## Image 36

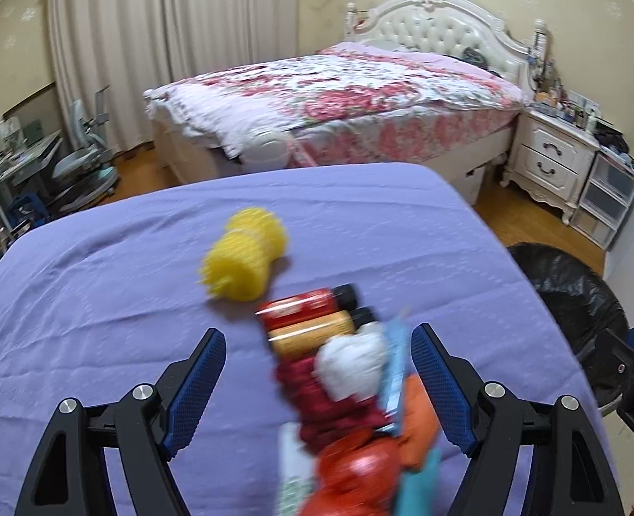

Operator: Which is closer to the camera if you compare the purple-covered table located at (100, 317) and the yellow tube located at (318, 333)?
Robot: yellow tube
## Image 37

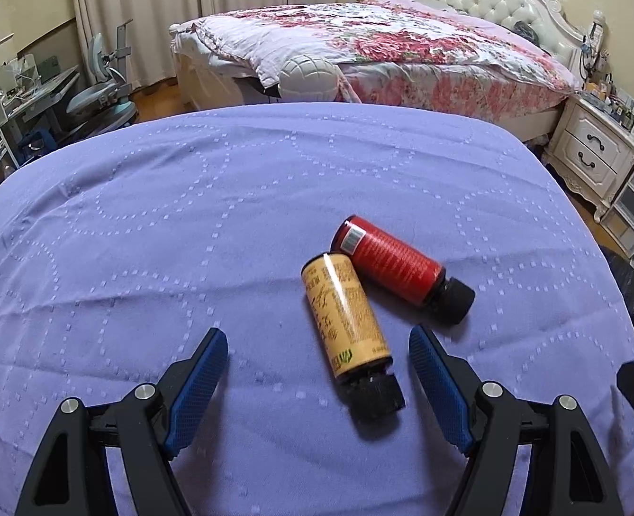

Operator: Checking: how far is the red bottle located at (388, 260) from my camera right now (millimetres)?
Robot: 125
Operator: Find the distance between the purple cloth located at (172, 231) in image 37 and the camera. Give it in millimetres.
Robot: 161
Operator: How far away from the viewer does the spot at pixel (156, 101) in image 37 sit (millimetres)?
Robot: 1882
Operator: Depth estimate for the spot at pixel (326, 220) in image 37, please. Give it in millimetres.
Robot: 165
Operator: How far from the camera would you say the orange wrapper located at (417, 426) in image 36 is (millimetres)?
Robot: 132
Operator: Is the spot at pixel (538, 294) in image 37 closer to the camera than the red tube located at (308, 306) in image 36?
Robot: yep
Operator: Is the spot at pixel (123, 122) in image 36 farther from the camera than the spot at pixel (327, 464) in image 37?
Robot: yep
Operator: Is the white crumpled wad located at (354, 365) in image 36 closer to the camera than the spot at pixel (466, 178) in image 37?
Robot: yep
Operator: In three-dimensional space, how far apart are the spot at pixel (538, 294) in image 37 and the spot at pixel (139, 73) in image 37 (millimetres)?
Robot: 2891
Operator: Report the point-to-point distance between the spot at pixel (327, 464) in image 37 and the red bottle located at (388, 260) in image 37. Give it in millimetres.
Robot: 89
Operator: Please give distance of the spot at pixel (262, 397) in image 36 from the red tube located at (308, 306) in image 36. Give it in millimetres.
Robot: 67
